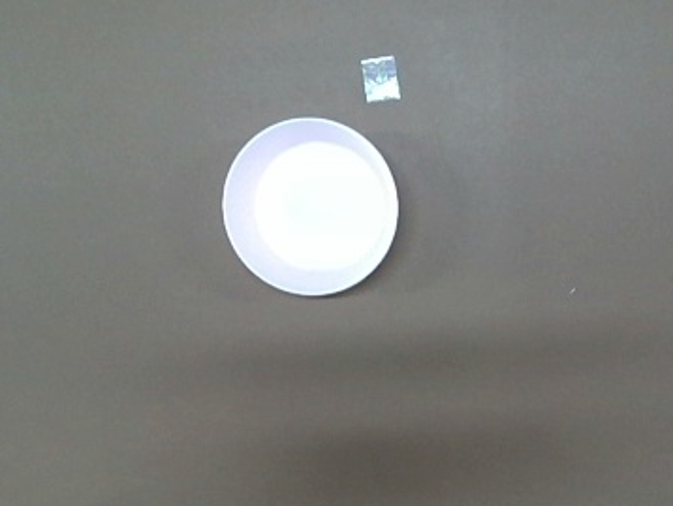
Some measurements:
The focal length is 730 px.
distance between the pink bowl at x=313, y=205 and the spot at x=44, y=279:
21.4 cm
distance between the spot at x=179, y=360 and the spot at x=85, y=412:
8.9 cm
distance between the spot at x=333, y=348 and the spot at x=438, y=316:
8.3 cm
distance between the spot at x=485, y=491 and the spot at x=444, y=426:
6.3 cm
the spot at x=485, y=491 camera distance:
54.8 cm
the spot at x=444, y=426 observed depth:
54.7 cm
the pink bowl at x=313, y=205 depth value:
54.5 cm
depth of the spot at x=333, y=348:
55.3 cm
